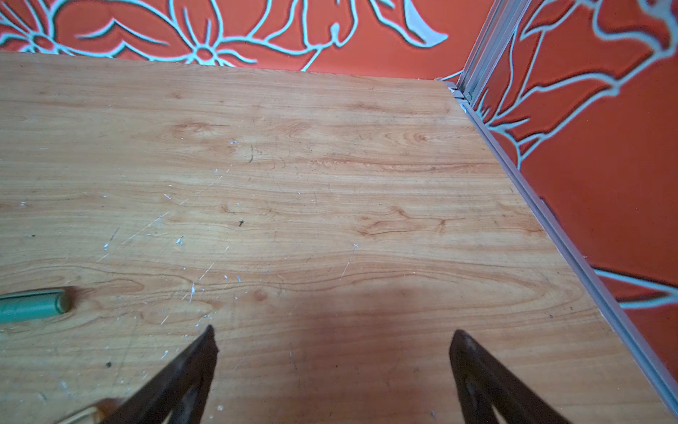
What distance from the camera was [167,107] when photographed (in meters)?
0.289

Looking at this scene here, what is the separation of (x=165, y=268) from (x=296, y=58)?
362mm

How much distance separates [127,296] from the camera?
0.530 ft

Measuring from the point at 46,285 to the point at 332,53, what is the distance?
42.3 cm

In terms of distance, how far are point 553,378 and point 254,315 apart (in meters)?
0.201

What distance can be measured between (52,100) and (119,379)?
332 millimetres

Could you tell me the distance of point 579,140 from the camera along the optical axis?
28.6 centimetres

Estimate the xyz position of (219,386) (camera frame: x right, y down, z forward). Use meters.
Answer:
(-0.069, 0.094, 0.140)

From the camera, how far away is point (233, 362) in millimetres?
148

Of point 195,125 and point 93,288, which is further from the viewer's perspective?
point 195,125

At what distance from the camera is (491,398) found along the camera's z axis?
2.89 inches

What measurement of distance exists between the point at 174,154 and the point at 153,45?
0.256 metres

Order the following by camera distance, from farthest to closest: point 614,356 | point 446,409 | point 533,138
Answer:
point 533,138, point 614,356, point 446,409

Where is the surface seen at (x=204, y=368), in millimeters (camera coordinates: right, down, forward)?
(-48, 52, 86)

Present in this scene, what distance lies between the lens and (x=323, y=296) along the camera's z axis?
17.7 centimetres

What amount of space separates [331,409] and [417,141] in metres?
0.268

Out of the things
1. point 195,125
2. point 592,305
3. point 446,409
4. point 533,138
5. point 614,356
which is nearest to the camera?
point 446,409

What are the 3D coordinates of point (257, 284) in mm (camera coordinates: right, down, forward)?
(-60, 49, 177)

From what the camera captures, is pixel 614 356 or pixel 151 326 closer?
pixel 151 326

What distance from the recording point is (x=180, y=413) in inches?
3.11

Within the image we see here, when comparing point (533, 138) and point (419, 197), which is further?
point (533, 138)

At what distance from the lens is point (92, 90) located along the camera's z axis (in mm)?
293

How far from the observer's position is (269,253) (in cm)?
19.2
